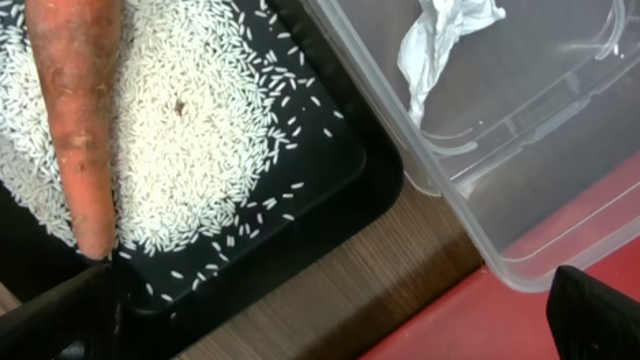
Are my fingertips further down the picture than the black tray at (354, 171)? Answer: yes
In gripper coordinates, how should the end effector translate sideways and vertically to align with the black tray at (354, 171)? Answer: 0.010 m right; 0.061 m down
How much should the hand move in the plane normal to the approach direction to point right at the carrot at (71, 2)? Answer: 0.111 m left; 0.040 m up
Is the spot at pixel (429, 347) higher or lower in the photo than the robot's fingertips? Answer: lower
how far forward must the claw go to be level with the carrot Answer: 0.119 m
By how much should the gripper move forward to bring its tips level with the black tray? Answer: 0.151 m
